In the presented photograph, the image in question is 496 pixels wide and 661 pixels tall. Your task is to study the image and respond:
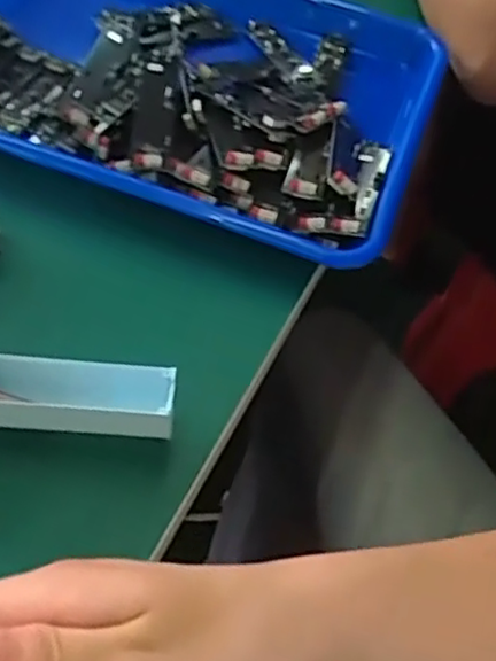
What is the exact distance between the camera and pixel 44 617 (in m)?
0.236

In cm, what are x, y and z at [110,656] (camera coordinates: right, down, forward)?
(-4.1, 9.9, 22.8)

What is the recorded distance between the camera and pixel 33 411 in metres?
0.352

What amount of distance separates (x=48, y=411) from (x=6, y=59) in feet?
0.923

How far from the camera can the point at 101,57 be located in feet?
1.660

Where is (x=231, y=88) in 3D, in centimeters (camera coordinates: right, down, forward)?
(-1.1, -16.6, 52.3)

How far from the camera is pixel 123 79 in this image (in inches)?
19.69

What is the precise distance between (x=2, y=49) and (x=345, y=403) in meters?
0.379

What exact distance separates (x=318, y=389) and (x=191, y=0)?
33.1cm

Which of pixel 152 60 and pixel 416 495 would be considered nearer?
pixel 152 60

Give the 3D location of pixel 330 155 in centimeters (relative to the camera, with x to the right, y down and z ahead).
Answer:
(5.2, -11.0, 47.4)

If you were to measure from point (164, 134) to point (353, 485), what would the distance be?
1.110 ft

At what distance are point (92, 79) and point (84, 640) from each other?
374mm

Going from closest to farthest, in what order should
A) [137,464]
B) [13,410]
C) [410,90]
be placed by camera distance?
[13,410] < [137,464] < [410,90]

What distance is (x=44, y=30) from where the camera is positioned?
0.676 metres

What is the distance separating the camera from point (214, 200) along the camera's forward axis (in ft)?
1.469

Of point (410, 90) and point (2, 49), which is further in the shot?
point (410, 90)

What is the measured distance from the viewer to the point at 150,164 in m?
0.446

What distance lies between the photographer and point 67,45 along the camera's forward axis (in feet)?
2.228

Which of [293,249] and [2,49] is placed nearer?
[293,249]

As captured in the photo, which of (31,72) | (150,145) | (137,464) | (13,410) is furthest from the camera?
(31,72)

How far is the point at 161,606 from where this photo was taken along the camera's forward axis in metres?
0.238
